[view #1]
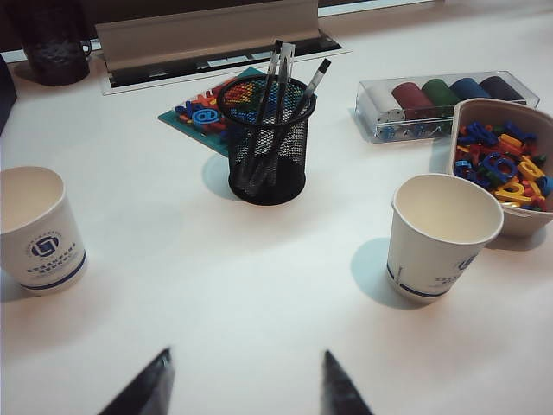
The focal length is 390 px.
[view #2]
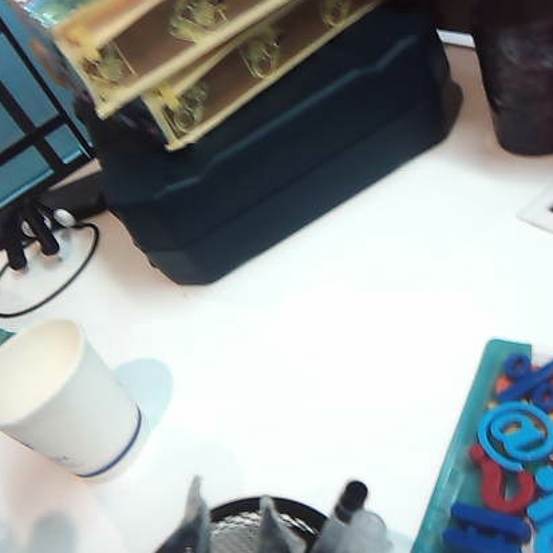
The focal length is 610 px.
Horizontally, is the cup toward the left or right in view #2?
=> Left
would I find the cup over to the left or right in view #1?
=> Right
